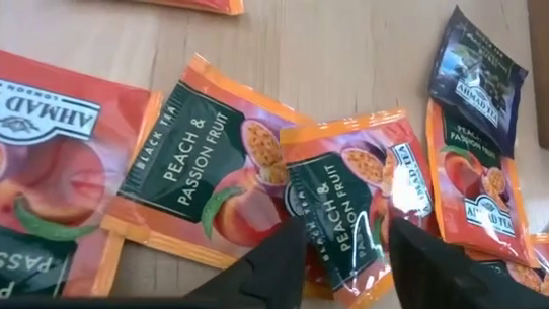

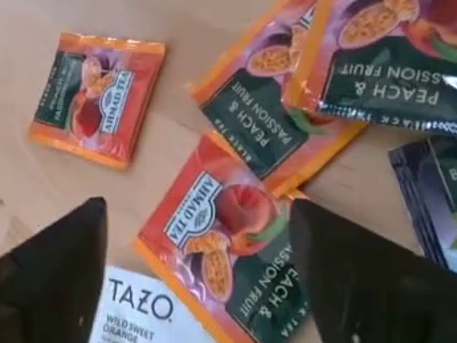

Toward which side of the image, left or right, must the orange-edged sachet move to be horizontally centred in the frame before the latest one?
left
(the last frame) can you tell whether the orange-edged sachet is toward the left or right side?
left
